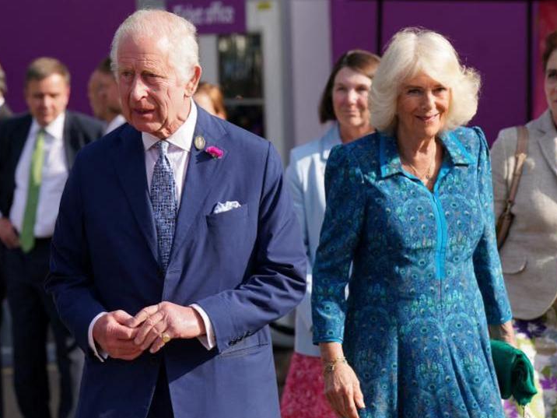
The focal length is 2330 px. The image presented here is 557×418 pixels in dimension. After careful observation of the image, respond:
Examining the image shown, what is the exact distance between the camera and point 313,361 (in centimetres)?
1009

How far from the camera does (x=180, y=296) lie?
6414 millimetres

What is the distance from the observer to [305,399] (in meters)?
10.1

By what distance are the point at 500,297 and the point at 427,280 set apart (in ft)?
1.95

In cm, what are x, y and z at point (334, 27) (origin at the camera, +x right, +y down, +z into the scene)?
(47, -151, 1944)

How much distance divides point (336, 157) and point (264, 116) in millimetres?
12706

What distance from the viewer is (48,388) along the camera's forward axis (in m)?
14.2

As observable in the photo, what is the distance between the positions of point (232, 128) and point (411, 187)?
82 cm

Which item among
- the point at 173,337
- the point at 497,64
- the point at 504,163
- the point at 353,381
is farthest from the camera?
the point at 497,64

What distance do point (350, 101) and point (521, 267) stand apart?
1291mm

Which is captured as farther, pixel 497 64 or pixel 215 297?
pixel 497 64

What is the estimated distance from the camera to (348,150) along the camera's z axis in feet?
25.1

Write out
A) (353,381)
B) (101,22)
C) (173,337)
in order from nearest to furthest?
(173,337), (353,381), (101,22)

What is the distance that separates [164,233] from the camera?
6.51m

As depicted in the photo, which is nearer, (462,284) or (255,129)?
(462,284)

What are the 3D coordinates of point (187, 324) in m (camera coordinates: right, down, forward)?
(-0.24, 0.31, 6.19)

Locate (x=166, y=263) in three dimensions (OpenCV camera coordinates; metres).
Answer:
(-0.31, 0.15, 6.46)

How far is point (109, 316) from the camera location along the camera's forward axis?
6.26 m

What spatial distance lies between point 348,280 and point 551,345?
214 centimetres

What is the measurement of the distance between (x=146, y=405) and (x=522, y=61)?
454 inches

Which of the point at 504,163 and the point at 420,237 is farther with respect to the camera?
the point at 504,163

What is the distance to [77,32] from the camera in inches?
838

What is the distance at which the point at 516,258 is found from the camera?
9.55 meters
